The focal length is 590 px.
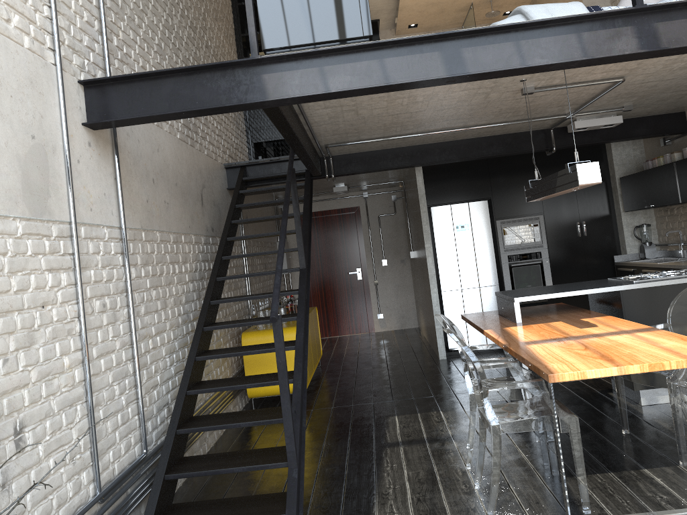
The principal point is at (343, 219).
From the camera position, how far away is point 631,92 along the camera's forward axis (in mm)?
5026

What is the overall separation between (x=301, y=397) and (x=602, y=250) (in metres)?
5.11

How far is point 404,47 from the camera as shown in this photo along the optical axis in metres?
3.16

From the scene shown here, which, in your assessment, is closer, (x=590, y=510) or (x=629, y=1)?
(x=590, y=510)

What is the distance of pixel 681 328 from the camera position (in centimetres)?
392

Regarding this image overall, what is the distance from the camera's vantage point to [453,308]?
290 inches

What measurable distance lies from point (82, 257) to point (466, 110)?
326 centimetres

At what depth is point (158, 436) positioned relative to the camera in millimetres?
3682

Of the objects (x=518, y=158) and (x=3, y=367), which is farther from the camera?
(x=518, y=158)

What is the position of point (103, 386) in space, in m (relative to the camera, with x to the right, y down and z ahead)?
(-1.23, 0.86, 3.04)

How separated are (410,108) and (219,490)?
3043 millimetres

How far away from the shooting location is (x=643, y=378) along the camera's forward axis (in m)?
3.71

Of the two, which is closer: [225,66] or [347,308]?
[225,66]

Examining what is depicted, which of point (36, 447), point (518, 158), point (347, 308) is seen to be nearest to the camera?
point (36, 447)

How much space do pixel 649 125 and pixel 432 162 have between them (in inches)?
91.2

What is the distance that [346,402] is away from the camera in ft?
18.7

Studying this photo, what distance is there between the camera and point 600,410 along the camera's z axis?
178 inches

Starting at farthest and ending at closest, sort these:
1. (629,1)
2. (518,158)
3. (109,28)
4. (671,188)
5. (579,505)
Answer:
(518,158) → (671,188) → (629,1) → (109,28) → (579,505)

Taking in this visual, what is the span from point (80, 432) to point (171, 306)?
1.48 metres

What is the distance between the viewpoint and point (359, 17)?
321 cm

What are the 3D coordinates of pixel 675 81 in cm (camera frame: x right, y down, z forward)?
(268, -111, 479)

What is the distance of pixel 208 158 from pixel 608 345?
12.8 ft

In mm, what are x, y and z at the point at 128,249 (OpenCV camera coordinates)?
(-1292, 186, 3568)
